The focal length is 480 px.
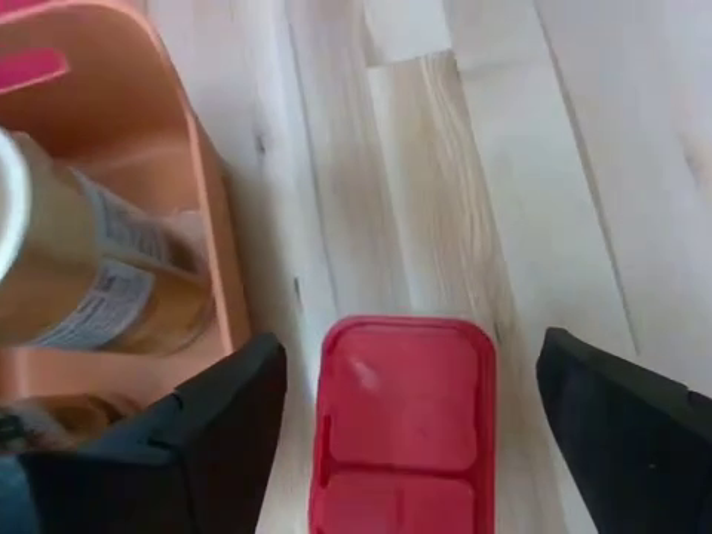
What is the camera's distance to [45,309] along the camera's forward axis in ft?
0.427

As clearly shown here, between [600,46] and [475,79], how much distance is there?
0.202 feet

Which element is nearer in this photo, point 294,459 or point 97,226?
point 97,226

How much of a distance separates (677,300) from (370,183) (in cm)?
14.3

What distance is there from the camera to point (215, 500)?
0.224 feet

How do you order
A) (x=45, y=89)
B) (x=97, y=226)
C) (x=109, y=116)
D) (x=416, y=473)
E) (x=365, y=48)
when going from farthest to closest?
1. (x=365, y=48)
2. (x=109, y=116)
3. (x=45, y=89)
4. (x=97, y=226)
5. (x=416, y=473)

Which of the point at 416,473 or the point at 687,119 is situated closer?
the point at 416,473

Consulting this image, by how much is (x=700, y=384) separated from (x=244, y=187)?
0.718 ft

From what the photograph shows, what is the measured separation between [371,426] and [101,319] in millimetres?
94

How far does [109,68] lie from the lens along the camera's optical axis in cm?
19.6

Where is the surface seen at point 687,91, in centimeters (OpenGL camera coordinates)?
(15.3, 8.1, -21.7)

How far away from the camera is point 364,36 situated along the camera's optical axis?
0.812 ft

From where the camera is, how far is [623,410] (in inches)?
2.88

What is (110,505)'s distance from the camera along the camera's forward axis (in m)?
0.045

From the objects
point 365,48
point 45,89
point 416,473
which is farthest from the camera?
point 365,48

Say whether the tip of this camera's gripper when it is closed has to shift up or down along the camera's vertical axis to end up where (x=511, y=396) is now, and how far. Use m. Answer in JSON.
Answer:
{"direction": "down", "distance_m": 0.034}

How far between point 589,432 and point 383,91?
0.197 metres

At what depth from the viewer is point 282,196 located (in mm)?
234

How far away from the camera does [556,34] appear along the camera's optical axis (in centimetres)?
23.3

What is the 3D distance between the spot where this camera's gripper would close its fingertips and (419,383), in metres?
0.015

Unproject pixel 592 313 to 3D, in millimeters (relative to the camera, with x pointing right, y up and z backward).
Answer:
(101, -20, -202)

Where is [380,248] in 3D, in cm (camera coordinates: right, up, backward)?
(1.1, 0.8, -22.1)

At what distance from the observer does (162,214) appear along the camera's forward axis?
236 millimetres

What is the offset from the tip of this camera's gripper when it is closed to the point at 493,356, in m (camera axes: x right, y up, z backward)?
(0.023, -0.003, -0.013)

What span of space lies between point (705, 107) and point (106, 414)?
29.4cm

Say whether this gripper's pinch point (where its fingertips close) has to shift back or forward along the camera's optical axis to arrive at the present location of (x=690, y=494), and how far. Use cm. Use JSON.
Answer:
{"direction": "back", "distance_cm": 4.9}

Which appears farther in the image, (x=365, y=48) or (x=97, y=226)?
(x=365, y=48)
